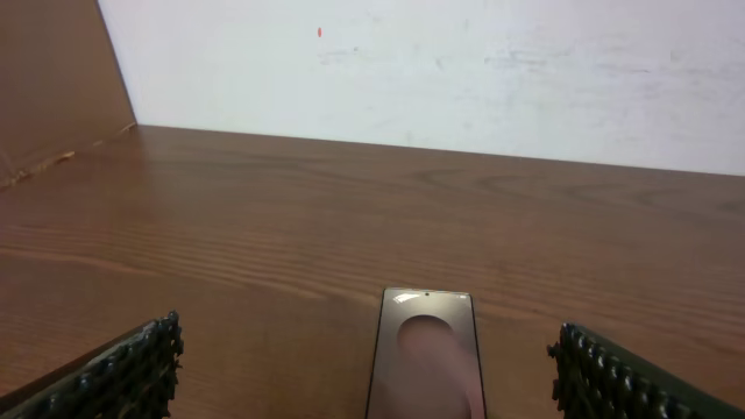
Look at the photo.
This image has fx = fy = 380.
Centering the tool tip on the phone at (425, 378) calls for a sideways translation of 37 millimeters to the right.
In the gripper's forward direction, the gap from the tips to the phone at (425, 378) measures 119 millimeters.
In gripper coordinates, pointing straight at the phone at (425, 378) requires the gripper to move down.
